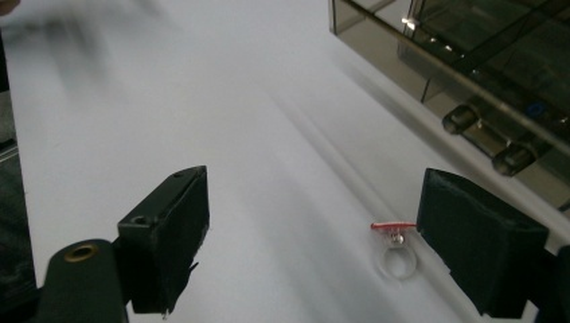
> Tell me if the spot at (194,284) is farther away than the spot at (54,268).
yes
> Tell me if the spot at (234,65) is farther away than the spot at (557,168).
yes
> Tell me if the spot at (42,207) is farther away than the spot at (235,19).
no
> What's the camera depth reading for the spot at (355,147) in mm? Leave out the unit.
216
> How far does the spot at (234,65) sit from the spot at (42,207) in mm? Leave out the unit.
199
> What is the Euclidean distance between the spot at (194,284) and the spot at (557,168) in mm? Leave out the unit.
188
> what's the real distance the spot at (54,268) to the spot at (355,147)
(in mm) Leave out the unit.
189
